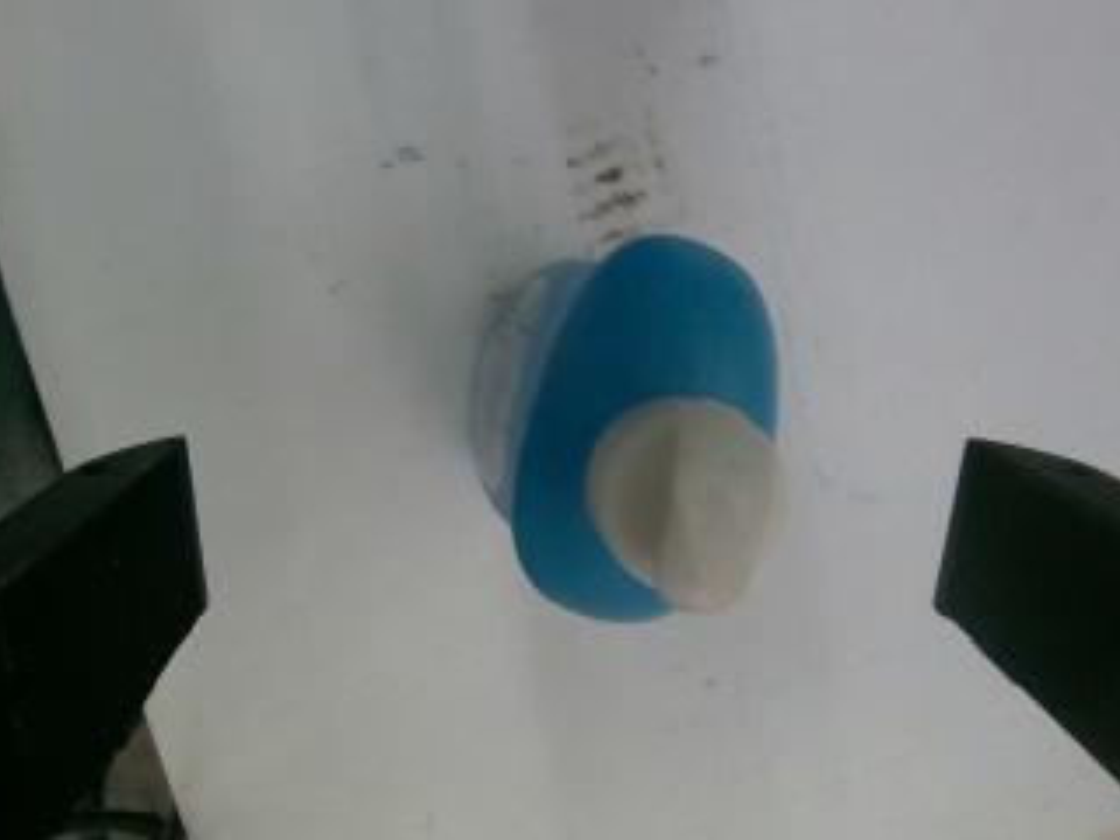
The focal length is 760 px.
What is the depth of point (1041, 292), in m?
0.328
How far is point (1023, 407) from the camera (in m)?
0.334
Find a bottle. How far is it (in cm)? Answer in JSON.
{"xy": [624, 407], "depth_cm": 14.1}
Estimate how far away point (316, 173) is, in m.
0.295
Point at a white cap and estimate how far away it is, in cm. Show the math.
Position in the image: (684, 481)
Edges: (604, 440), (767, 549)
Apparent size = sqrt((767 - 604)^2 + (549 - 440)^2) = 196 px
True size: about 3.2 cm
Depth = focal length * true size / apparent size = 760 * 3.2 / 196 = 12.4 cm
